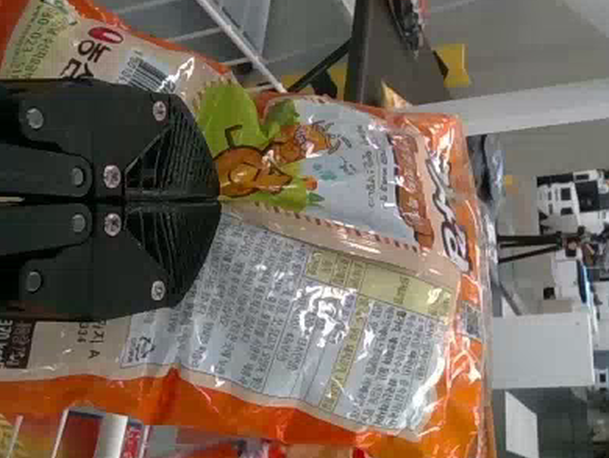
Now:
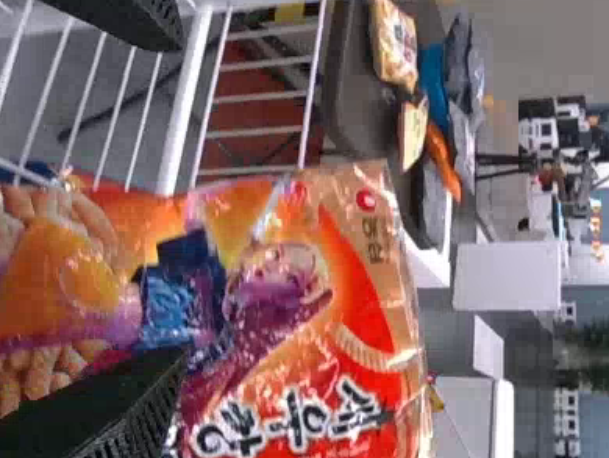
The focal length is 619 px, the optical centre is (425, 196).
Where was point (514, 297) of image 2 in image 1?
[547, 375]
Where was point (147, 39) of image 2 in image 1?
moved
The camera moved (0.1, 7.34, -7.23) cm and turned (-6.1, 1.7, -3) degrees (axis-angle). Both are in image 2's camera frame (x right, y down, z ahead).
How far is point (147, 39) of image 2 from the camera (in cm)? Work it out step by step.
In image 1: it moved, so can't triangulate
Depth by eye ~ 13.6 cm
